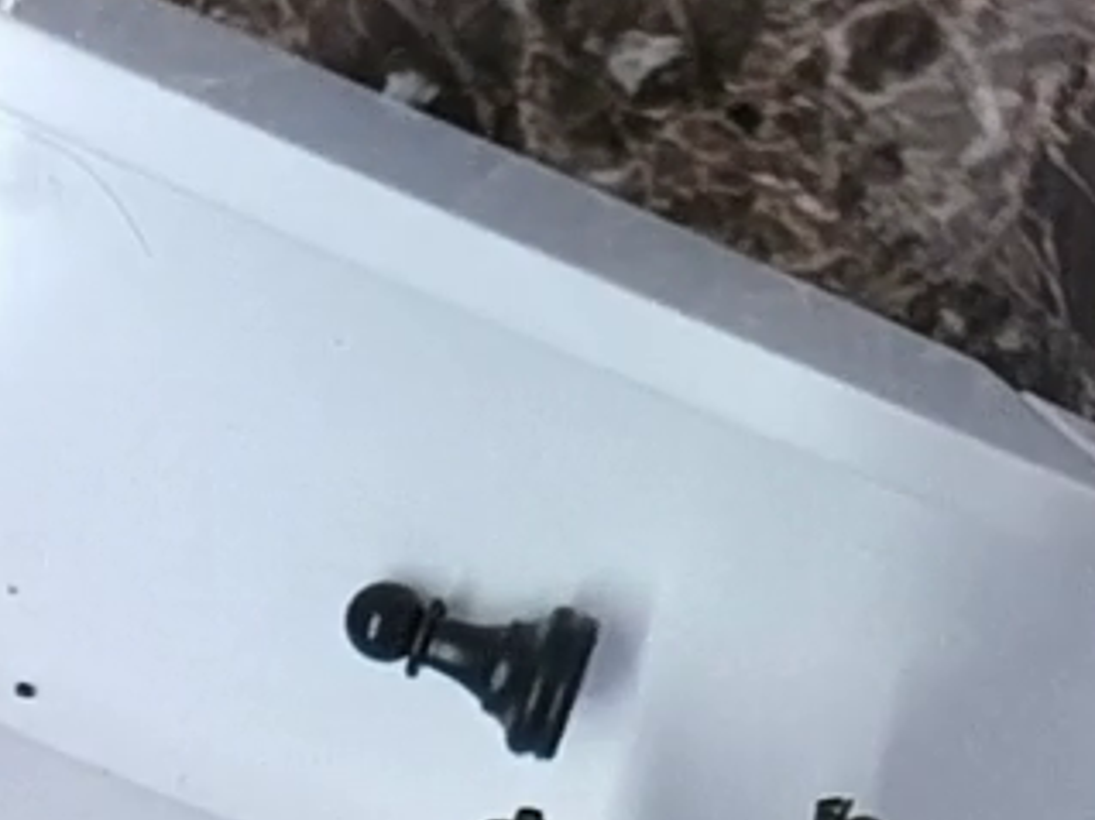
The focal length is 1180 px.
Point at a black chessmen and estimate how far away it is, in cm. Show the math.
Location: (520, 667)
Edge pixels: (347, 615), (578, 692)
Size in pixels = sqrt((578 - 347)**2 + (692 - 615)**2) = 243 px
True size ~ 2.4 cm
Depth = focal length * true size / size in pixels = 1180 * 2.4 / 243 = 11.7 cm
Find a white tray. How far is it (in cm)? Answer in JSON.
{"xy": [139, 324], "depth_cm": 10.4}
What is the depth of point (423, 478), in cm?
11.1
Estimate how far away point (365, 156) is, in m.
0.077
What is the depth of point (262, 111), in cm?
7.3
